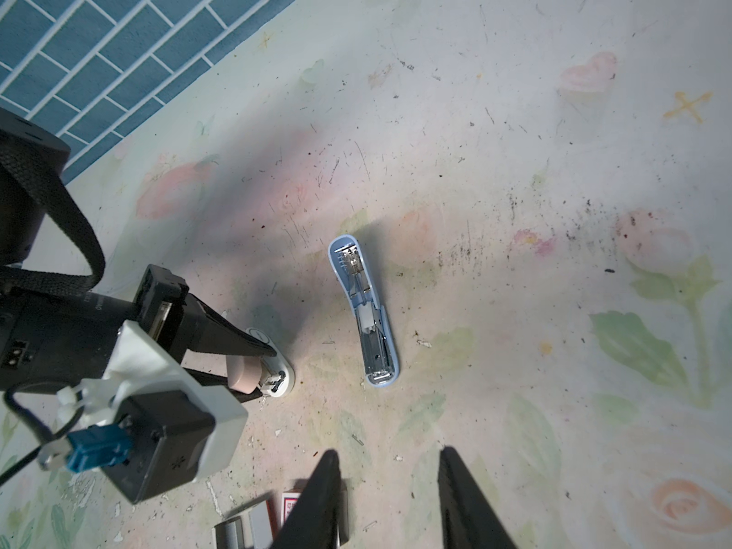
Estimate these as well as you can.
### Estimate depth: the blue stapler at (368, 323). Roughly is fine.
9 in.

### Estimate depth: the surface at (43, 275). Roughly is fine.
6 in.

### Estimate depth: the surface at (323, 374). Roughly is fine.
10 in.

